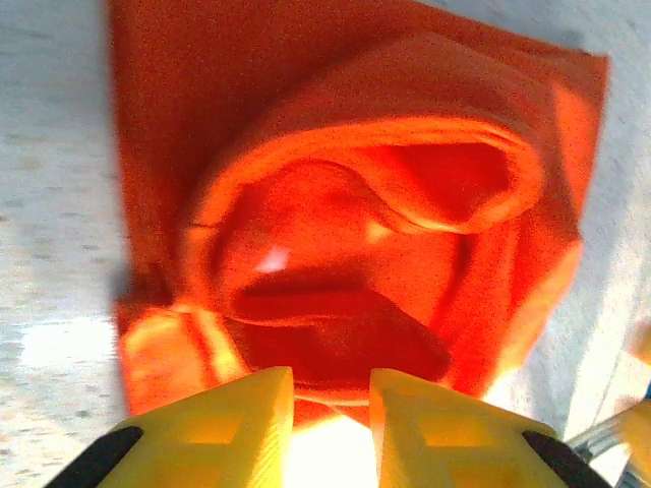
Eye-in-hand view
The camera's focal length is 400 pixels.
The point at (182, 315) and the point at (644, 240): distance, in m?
0.455 m.
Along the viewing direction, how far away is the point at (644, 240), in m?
0.400 m.
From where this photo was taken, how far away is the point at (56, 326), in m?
0.145 m.
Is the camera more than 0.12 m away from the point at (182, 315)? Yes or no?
Yes.
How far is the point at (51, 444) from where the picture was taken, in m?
0.158 m.
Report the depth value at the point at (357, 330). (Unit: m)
0.154 m.
